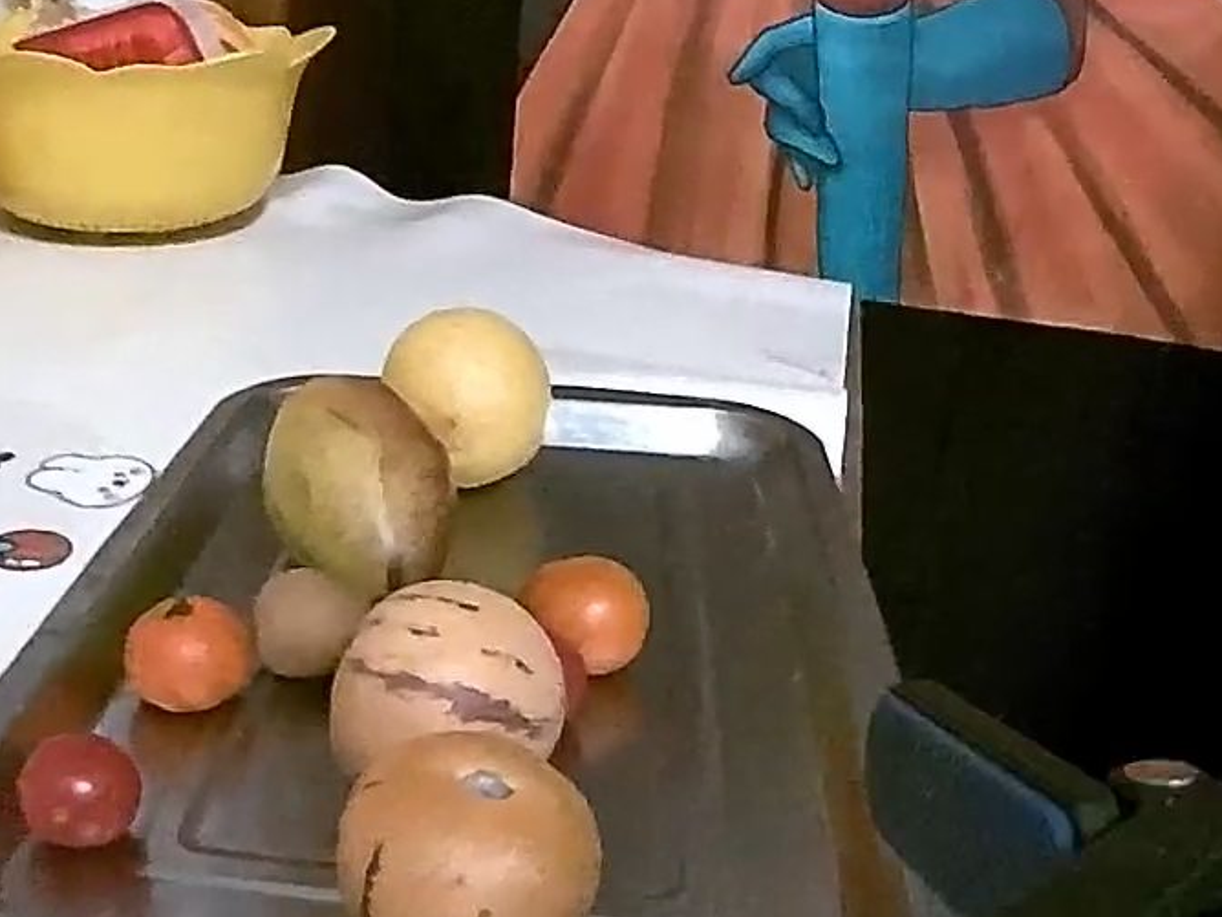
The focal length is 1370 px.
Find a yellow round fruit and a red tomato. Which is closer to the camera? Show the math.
Yellow round fruit: pixel (469, 394), depth ≈ 41.3 cm
Red tomato: pixel (75, 787), depth ≈ 25.7 cm
Comparison: 25.7 < 41.3
Answer: red tomato
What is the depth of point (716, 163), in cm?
99.9
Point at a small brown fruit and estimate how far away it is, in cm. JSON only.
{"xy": [304, 623], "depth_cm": 32.1}
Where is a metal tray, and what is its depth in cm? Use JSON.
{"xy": [749, 550], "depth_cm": 40.1}
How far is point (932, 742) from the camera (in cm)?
11.1
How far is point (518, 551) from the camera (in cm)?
39.8
